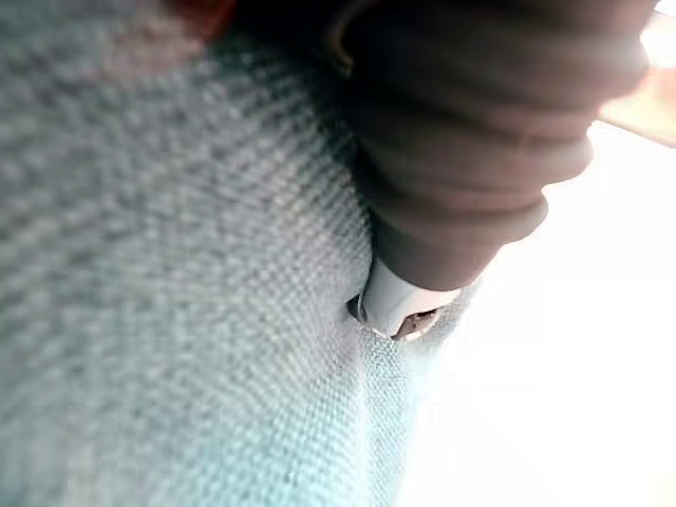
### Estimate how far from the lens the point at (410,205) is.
6.8 centimetres from the camera.

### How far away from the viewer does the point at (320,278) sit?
Roughly 7.6 centimetres from the viewpoint.

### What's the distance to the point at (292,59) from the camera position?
About 6.4 centimetres from the camera.

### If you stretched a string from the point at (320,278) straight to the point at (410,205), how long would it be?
About 2.7 centimetres, straight-line.

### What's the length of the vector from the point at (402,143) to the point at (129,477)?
It's about 7.5 centimetres.

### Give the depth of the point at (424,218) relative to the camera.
Approximately 6.8 centimetres.

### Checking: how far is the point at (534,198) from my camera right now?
That's 6.6 centimetres.

